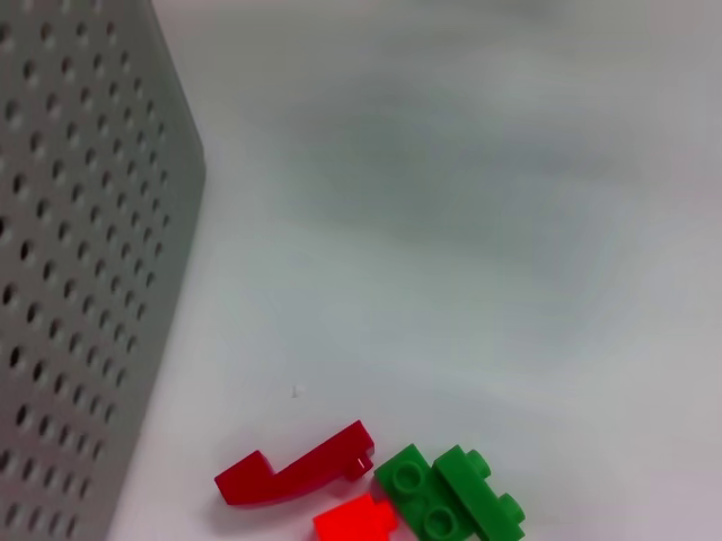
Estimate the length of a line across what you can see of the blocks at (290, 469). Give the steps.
True size ≈ 4.8 cm
Opposite edges: (220, 491), (373, 445)
Apparent size = √((373 - 220)² + (491 - 445)²) = 160 px
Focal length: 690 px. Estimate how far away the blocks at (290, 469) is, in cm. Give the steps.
Depth = focal length × true size / apparent size = 690 × 4.8 / 160 = 20.7 cm
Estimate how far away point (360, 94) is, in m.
0.28
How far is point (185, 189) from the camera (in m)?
0.23
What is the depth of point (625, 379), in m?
0.23
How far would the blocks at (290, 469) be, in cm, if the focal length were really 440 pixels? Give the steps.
Depth = focal length × true size / apparent size = 440 × 4.8 / 160 = 13.2 cm
